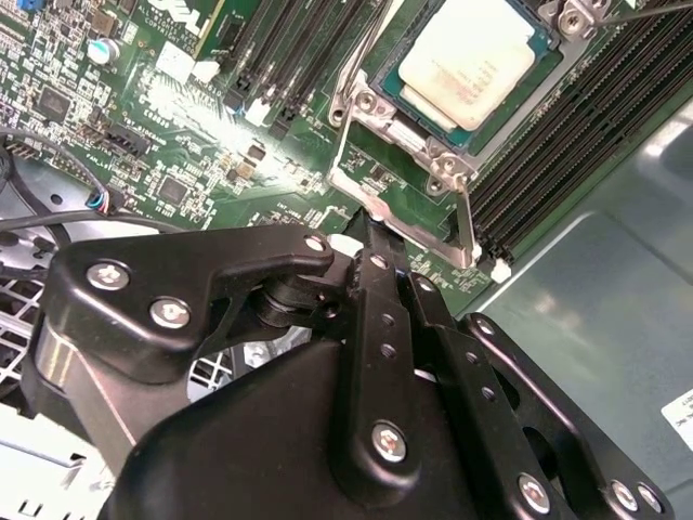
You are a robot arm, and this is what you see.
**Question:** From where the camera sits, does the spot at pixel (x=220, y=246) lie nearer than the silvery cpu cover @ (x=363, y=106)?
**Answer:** yes

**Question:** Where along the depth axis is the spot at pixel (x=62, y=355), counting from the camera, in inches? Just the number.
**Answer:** 2.6

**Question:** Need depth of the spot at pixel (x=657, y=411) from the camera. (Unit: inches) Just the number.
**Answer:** 5.3

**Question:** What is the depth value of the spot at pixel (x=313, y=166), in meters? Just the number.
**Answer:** 0.198

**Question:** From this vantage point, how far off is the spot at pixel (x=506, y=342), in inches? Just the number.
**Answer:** 4.7

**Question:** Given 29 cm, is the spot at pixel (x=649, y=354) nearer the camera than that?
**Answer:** yes

